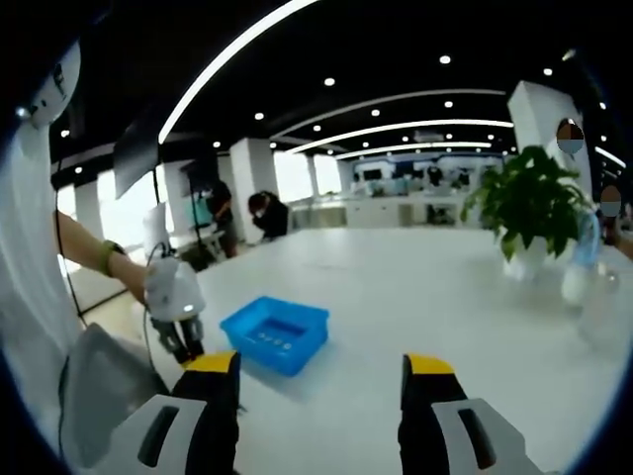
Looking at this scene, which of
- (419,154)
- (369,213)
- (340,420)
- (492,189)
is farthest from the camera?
(419,154)

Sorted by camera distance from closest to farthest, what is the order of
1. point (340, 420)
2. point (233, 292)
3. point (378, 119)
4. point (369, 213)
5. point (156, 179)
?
point (340, 420)
point (233, 292)
point (156, 179)
point (369, 213)
point (378, 119)

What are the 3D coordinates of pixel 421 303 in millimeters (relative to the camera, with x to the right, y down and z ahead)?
(218, 106, 400)

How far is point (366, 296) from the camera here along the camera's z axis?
47.4cm

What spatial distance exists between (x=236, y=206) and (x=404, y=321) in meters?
4.254

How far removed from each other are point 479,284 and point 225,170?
473.2 cm

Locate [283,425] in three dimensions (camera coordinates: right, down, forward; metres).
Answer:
(-0.043, 0.209, 0.189)

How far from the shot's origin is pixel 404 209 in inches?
106.22

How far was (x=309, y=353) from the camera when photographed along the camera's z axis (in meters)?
0.297

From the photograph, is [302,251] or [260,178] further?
[260,178]

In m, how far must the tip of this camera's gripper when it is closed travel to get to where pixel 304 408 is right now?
0.164

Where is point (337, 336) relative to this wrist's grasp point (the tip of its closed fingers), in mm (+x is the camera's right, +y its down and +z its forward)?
(29, 87, 226)

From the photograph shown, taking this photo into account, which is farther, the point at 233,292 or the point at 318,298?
the point at 233,292

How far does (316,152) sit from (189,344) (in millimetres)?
5306

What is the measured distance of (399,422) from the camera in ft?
0.559

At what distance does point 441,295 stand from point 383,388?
27.7cm

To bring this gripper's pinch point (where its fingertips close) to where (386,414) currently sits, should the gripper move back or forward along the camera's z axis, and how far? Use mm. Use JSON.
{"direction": "forward", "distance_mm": 61}

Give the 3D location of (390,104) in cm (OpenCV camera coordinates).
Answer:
(134.5, -281.9, 306.5)

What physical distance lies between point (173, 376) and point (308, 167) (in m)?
5.377

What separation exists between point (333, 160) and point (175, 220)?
3866mm

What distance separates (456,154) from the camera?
373.3 centimetres

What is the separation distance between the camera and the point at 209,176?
1.723 metres

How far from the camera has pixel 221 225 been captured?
7.572ft

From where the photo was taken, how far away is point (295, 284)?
59.4 centimetres

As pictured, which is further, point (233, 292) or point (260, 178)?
point (260, 178)

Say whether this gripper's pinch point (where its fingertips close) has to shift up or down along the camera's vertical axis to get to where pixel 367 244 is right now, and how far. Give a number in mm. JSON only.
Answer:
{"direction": "up", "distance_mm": 97}

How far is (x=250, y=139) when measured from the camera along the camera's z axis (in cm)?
341.9
